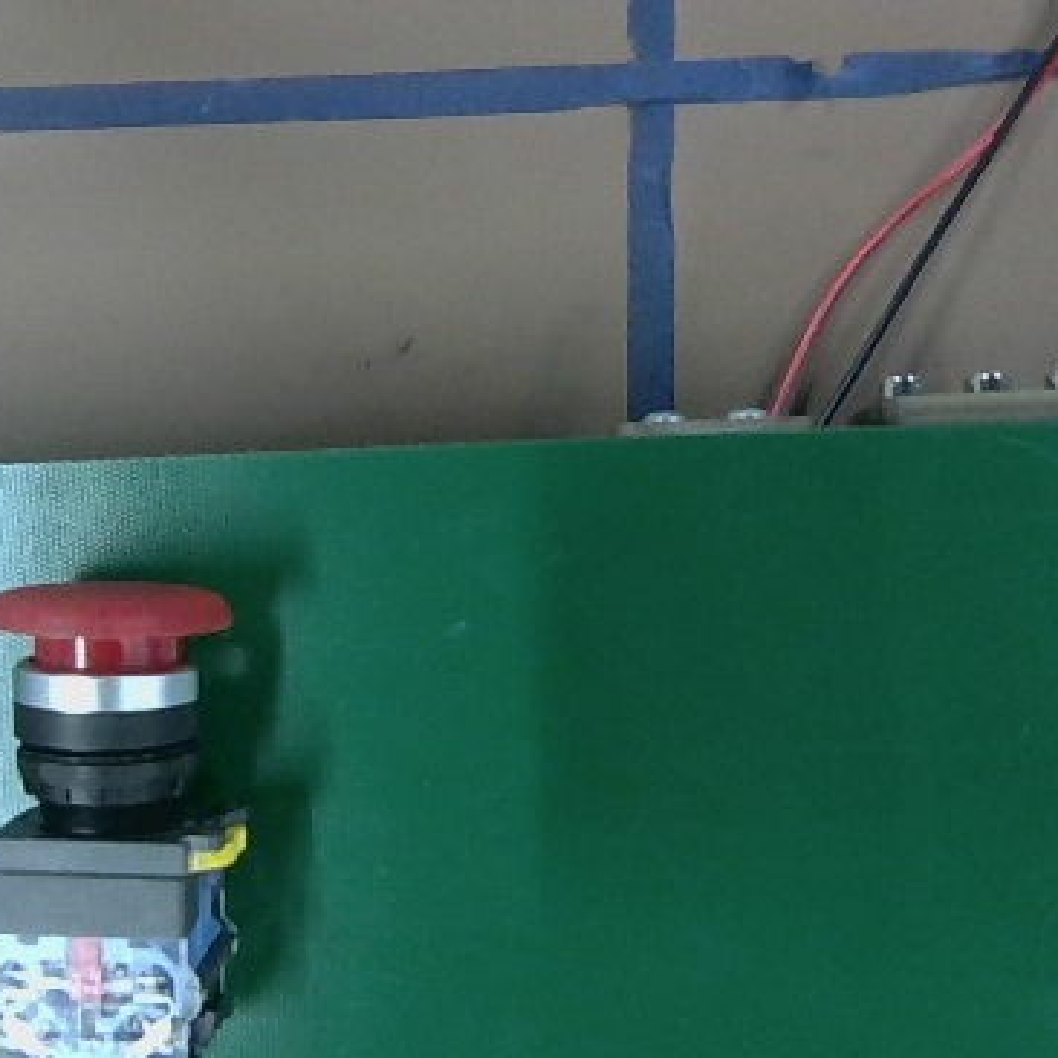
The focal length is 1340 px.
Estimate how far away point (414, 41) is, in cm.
30.2
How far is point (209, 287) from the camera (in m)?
0.31
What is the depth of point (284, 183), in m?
0.30
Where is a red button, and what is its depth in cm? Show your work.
Pixel: (93, 625)
Endpoints: (106, 582), (106, 672)
Span in the image = 672 - 582 = 90 px
Physical span ~ 1.5 cm
Distance = focal length * physical span / span in the image = 1340 * 1.5 / 90 = 22.3 cm
